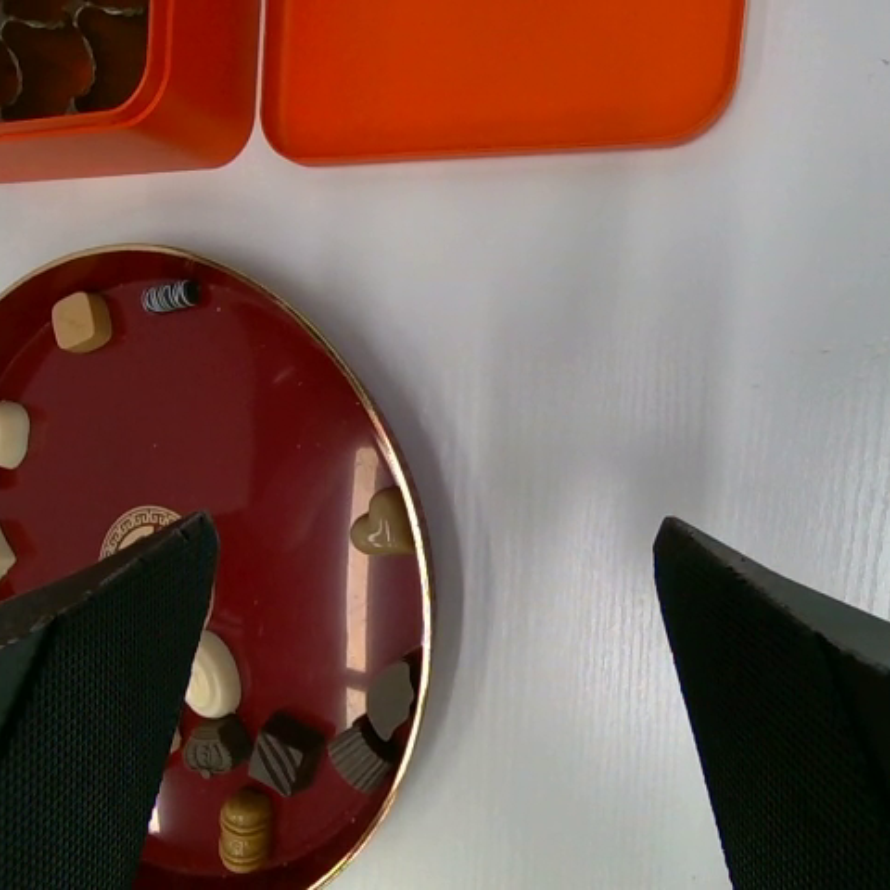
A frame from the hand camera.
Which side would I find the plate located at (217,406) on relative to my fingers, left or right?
Left
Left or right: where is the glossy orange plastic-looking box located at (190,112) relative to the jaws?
Left
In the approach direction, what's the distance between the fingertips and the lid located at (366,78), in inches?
8.6 in
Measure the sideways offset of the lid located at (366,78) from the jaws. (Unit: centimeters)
3.0 cm left
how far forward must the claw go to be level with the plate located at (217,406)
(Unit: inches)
5.4 in
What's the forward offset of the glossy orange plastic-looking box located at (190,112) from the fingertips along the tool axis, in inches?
7.9 in
